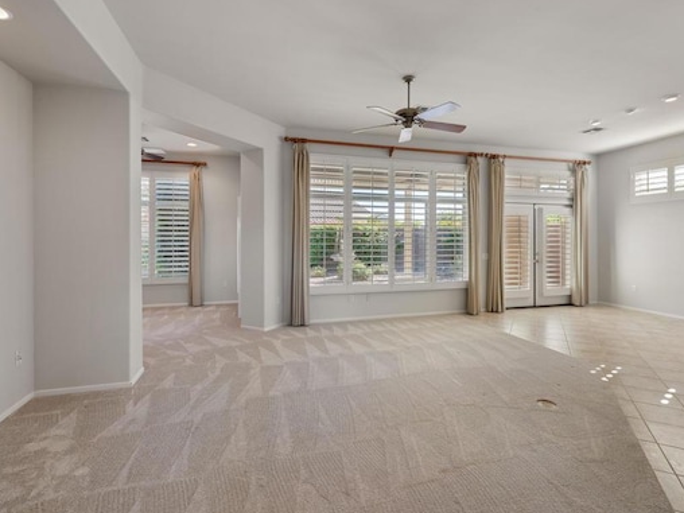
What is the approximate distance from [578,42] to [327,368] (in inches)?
152

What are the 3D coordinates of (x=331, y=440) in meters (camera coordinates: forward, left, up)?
(2.43, 0.07, -1.23)

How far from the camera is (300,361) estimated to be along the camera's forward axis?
158 inches

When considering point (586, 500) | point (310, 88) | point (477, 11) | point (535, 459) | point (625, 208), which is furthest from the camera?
point (625, 208)

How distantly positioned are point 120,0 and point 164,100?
1.20 m

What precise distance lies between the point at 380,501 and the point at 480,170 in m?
5.91

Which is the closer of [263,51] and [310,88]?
[263,51]

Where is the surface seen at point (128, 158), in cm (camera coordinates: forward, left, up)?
(320, 189, 87)

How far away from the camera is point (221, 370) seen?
3.71m

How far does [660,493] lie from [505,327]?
369 cm

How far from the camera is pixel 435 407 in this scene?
291 cm

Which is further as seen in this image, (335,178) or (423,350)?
(335,178)

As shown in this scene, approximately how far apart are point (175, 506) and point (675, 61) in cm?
540

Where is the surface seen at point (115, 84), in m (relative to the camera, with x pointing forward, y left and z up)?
(3.03, 1.91, 1.46)

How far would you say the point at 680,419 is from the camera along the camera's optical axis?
2700mm

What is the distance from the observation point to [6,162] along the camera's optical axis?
108 inches

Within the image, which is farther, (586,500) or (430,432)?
(430,432)

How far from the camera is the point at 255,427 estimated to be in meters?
2.60

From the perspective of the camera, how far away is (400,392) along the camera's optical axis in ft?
10.5

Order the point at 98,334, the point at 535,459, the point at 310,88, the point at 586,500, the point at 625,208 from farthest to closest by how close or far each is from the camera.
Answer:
the point at 625,208 > the point at 310,88 > the point at 98,334 > the point at 535,459 > the point at 586,500

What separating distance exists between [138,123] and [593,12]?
13.1 feet

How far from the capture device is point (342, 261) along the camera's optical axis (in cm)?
581

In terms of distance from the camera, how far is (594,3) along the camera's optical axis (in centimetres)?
261
